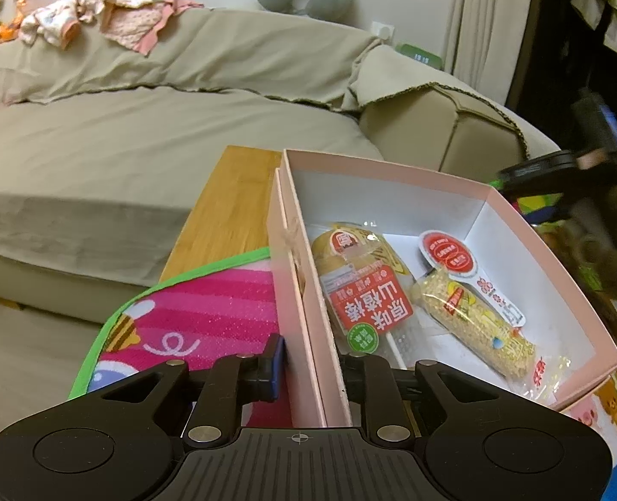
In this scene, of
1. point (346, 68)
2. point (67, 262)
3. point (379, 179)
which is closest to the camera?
point (379, 179)

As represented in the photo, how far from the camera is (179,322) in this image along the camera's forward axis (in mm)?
160

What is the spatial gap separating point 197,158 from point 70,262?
1.015 ft

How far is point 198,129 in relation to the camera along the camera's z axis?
560 millimetres

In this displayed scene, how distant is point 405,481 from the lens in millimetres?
44

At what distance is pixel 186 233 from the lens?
0.783 ft

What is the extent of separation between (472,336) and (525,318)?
0.064 meters

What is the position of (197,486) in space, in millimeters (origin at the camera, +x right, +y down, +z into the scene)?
(-19, 40, 41)

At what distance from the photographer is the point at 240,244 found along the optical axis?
0.786ft

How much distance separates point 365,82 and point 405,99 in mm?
223

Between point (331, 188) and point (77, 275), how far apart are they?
0.533m

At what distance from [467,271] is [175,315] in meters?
0.202

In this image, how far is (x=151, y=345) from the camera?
0.474ft

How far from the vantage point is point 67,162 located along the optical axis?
429 millimetres

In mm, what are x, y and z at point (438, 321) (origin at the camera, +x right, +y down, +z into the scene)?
(88, 47, 199)

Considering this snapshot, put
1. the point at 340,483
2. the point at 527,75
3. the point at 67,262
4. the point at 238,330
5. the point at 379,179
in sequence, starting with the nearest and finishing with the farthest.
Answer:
the point at 340,483 < the point at 238,330 < the point at 379,179 < the point at 67,262 < the point at 527,75

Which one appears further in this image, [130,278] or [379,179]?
[130,278]

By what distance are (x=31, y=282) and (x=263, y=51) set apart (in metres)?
0.860

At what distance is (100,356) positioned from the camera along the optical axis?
135 millimetres

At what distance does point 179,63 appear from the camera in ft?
2.562

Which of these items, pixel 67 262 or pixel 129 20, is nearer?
pixel 67 262

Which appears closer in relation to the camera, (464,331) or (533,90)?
(464,331)

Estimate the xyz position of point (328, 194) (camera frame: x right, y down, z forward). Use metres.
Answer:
(0.015, -0.041, 0.233)
